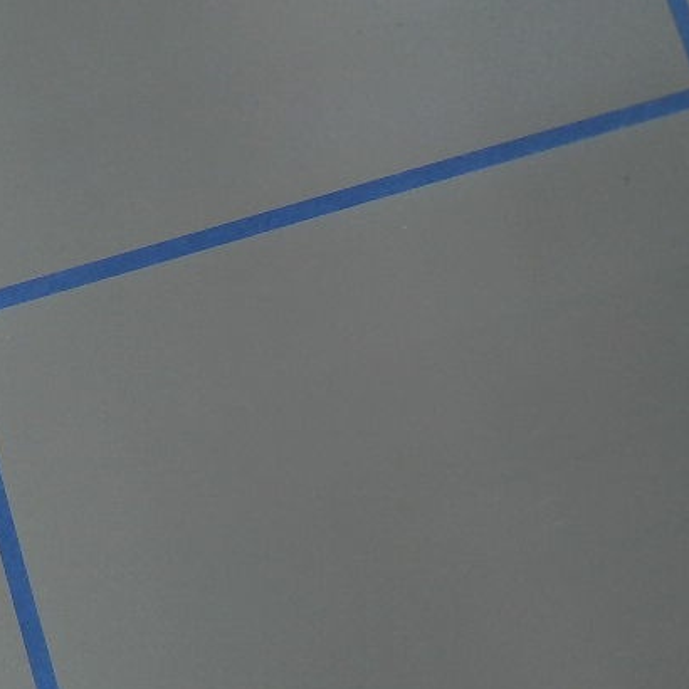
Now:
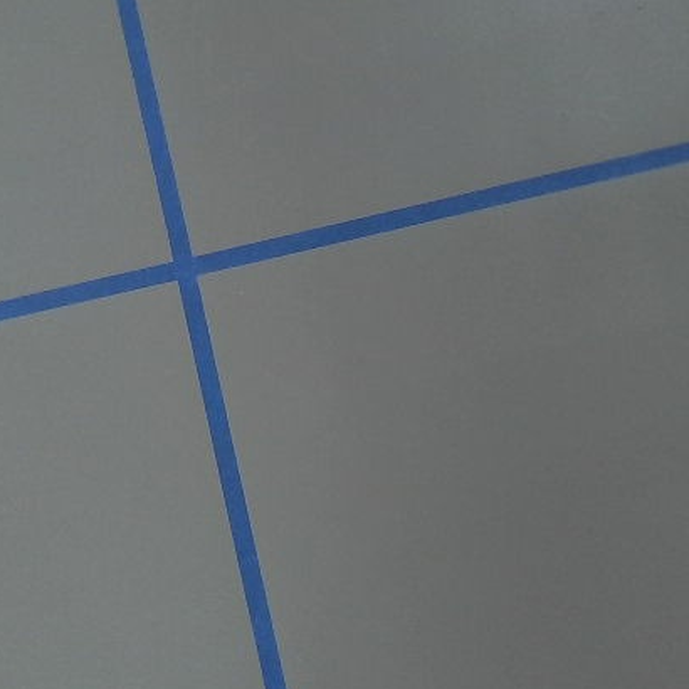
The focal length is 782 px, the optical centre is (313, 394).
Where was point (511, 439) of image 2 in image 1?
[291, 468]
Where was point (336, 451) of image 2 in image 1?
[113, 492]
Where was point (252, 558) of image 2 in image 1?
[31, 609]
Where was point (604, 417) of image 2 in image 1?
[382, 440]
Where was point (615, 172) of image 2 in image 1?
[382, 192]
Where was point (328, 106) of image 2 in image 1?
[89, 139]
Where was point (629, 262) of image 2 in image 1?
[400, 283]
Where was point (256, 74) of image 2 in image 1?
[13, 109]
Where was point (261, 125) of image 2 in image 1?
[21, 161]
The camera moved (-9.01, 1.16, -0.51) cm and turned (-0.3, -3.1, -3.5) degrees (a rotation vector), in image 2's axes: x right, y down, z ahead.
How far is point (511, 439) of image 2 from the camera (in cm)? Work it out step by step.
Same point in image 1: (291, 468)
Lens distortion: small
Corrected for the turn = (291, 468) rotated by (0.3, 3.1, 3.5) degrees = (329, 464)
Parallax in x = 329 - 511 = -182 px
Pixels from centre = 329 - 313 = 16 px
Depth = (focal length * move right - pixels from centre * move ahead) / parallax = (782 * (-9.01) - 16 * (-0.51)) / (-182) = (-7045.82 - (-8.16)) / (-182) = -7037.66 / (-182) = 38.7 cm
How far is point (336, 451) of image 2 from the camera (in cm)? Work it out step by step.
Same point in image 1: (113, 492)
Lens distortion: small
Corrected for the turn = (113, 492) rotated by (0.3, 3.1, 3.5) degrees = (152, 476)
Parallax in x = 152 - 336 = -184 px
Pixels from centre = 152 - 313 = -161 px
Depth = (focal length * move right - pixels from centre * move ahead) / parallax = (782 * (-9.01) - (-161) * (-0.51)) / (-184) = (-7045.82 - 82.11) / (-184) = -7127.93 / (-184) = 38.7 cm
